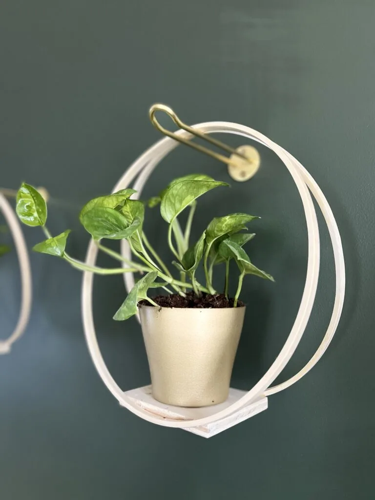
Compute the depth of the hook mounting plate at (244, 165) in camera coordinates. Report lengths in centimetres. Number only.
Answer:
67.8
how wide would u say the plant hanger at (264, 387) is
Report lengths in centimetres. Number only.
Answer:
29.5
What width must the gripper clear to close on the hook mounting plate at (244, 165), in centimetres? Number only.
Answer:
4.3
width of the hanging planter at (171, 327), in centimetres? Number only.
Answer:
29.4
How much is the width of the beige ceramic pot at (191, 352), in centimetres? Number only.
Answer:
9.2
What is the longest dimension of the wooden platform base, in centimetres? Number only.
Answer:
13.4
